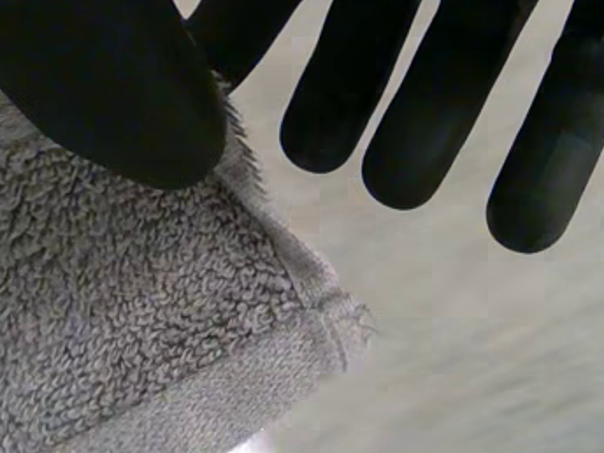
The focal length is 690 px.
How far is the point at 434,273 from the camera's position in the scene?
53.7 centimetres

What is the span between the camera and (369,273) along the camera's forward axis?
0.55 metres

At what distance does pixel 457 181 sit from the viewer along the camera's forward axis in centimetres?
51.9

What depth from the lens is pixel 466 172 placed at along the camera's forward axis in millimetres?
517

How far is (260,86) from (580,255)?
27.2cm

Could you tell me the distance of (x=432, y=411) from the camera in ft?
1.84

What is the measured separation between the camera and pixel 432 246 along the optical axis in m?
0.53

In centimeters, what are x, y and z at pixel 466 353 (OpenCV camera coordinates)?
(13.0, 10.1, 54.7)

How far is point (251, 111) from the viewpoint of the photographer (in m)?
0.53

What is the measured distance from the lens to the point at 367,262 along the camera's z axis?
544mm

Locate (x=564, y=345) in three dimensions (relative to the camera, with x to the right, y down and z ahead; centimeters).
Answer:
(20.4, 9.2, 53.5)

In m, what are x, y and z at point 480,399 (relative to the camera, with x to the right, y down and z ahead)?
(0.143, 0.139, 0.553)

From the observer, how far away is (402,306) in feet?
1.79
